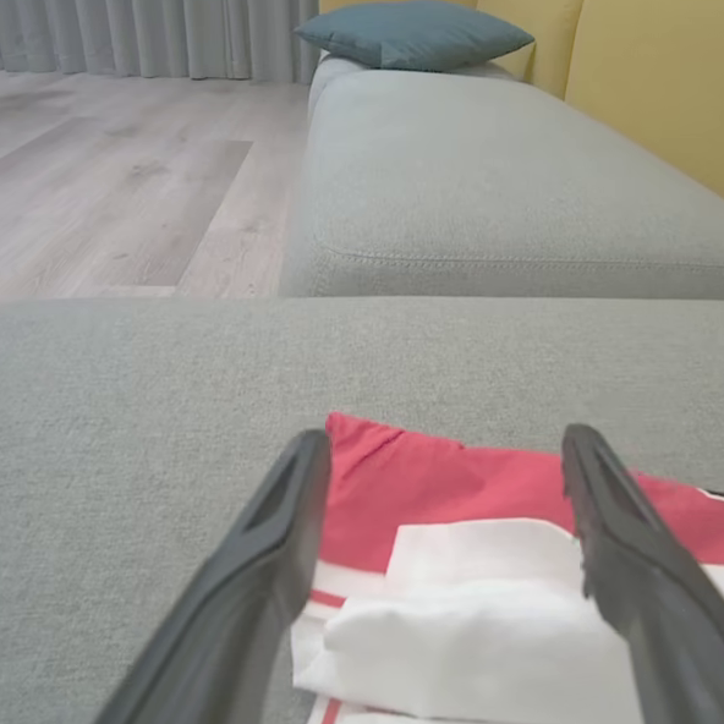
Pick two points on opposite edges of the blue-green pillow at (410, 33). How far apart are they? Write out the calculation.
True span ~ 63.3 cm
Endpoints: (300, 28), (531, 40)
Apparent span = sqrt((531 - 300)**2 + (40 - 28)**2) = 231 px
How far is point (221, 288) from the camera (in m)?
1.207
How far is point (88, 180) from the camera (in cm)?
168.1
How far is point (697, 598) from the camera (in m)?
0.070
